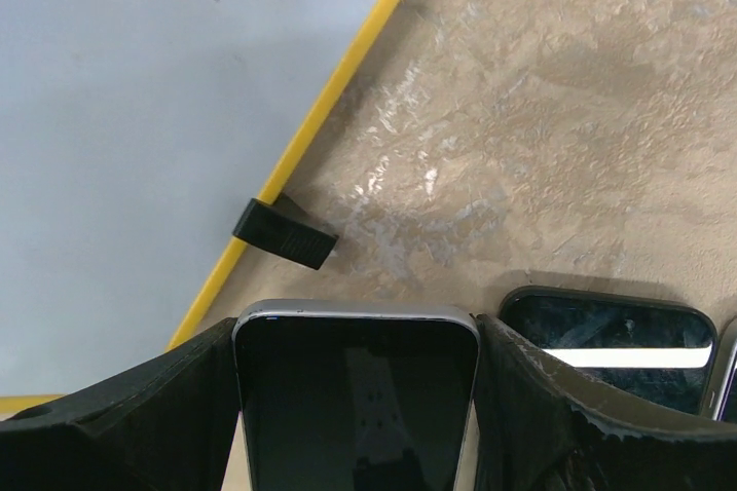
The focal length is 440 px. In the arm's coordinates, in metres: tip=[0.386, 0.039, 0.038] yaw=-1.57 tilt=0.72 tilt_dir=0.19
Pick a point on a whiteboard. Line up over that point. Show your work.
Whiteboard: pixel (97, 134)
Going straight down, the gripper lands at: (361, 325)
Offset right in the picture ≈ -0.055 m
Offset up in the picture ≈ 0.058 m
Picture right, in the arm's axes = (cos(yaw), sin(yaw)) = (cos(-1.57), sin(-1.57)) = (0.001, -1.000)
Picture up, in the arm's axes = (-sin(yaw), cos(yaw)) = (1.000, 0.001)
Move = offset right × picture right + offset up × picture up = -0.055 × (0.001, -1.000) + 0.058 × (1.000, 0.001) = (0.058, 0.055) m
Goal = tip + move = (0.386, 0.039) + (0.058, 0.055) = (0.444, 0.094) m
Length of the move = √(0.058² + 0.055²) = 0.080 m
Lined up before the move (within 0.02 m)? 0.080 ≥ 0.02, so no
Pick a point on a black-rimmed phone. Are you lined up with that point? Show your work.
Black-rimmed phone: pixel (611, 328)
Going straight down, the gripper lands at: (361, 325)
Offset right in the picture ≈ 0.083 m
Offset up in the picture ≈ -0.002 m
Picture right, in the arm's axes = (cos(yaw), sin(yaw)) = (cos(-1.57), sin(-1.57)) = (0.001, -1.000)
Picture up, in the arm's axes = (-sin(yaw), cos(yaw)) = (1.000, 0.001)
Move = offset right × picture right + offset up × picture up = 0.083 × (0.001, -1.000) + (-0.002) × (1.000, 0.001) = (-0.002, -0.083) m
Goal = tip + move = (0.386, 0.039) + (-0.002, -0.083) = (0.384, -0.044) m
Length of the move = √((-0.002)² + (-0.083)²) = 0.083 m
Lined up (within 0.02 m)? 0.083 ≥ 0.02, so no
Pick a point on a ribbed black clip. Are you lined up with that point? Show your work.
Ribbed black clip: pixel (286, 234)
Going straight down, the gripper lands at: (361, 325)
Offset right in the picture ≈ -0.021 m
Offset up in the picture ≈ 0.031 m
Picture right, in the arm's axes = (cos(yaw), sin(yaw)) = (cos(-1.57), sin(-1.57)) = (0.001, -1.000)
Picture up, in the arm's axes = (-sin(yaw), cos(yaw)) = (1.000, 0.001)
Move = offset right × picture right + offset up × picture up = -0.021 × (0.001, -1.000) + 0.031 × (1.000, 0.001) = (0.031, 0.021) m
Goal = tip + move = (0.386, 0.039) + (0.031, 0.021) = (0.417, 0.060) m
Length of the move = √(0.031² + 0.021²) = 0.037 m
Lined up (within 0.02 m)? 0.037 ≥ 0.02, so no
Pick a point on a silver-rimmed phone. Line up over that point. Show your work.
Silver-rimmed phone: pixel (354, 412)
Going straight down, the gripper lands at: (361, 325)
Offset right in the picture ≈ 0.001 m
Offset up in the picture ≈ -0.022 m
Picture right, in the arm's axes = (cos(yaw), sin(yaw)) = (cos(-1.57), sin(-1.57)) = (0.001, -1.000)
Picture up, in the arm's axes = (-sin(yaw), cos(yaw)) = (1.000, 0.001)
Move = offset right × picture right + offset up × picture up = 0.001 × (0.001, -1.000) + (-0.022) × (1.000, 0.001) = (-0.022, -0.001) m
Goal = tip + move = (0.386, 0.039) + (-0.022, -0.001) = (0.364, 0.038) m
Length of the move = √((-0.022)² + (-0.001)²) = 0.022 m
Lined up before the move (within 0.02 m)? 0.022 ≥ 0.02, so no
